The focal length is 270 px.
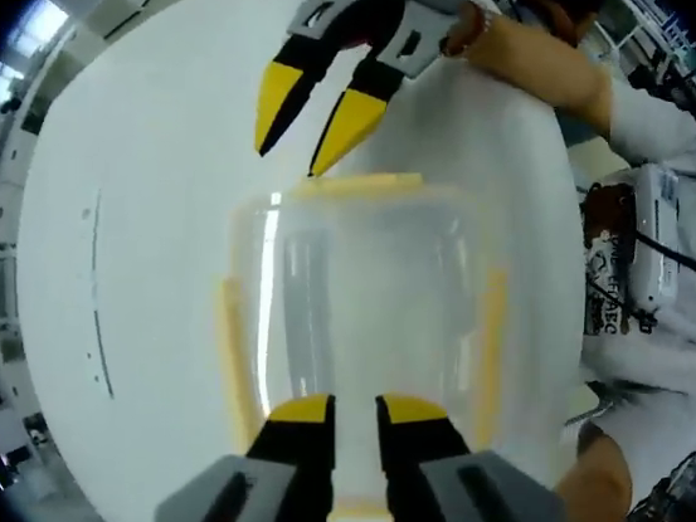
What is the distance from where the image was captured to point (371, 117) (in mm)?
113

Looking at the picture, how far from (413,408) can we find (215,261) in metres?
0.19

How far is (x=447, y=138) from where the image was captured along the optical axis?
199 mm

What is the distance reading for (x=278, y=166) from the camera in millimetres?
208

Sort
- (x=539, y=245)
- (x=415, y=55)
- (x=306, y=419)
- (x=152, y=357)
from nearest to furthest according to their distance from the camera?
(x=306, y=419) < (x=415, y=55) < (x=539, y=245) < (x=152, y=357)

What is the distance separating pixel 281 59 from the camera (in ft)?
0.35

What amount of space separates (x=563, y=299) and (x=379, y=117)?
8.77 inches

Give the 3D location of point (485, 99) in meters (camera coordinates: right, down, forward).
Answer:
(0.132, -0.159, 0.198)

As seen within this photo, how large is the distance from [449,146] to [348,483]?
1.069ft

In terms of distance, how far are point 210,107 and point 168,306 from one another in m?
0.21

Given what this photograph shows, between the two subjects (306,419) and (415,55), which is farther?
(415,55)

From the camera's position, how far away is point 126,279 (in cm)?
21.8

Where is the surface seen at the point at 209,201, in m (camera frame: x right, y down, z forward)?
(-0.125, -0.054, 0.212)

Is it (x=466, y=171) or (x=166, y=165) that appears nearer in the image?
(x=466, y=171)

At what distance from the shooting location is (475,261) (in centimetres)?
19.3

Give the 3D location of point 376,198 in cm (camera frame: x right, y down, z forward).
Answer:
(2.2, -4.9, 20.1)

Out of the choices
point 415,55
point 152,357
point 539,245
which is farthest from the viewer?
point 152,357

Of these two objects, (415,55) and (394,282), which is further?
(394,282)

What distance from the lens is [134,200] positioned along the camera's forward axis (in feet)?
0.73

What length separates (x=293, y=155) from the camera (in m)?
0.21

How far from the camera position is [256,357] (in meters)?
0.20

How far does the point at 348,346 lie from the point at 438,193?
0.14m

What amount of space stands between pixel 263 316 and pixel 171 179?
0.562 ft
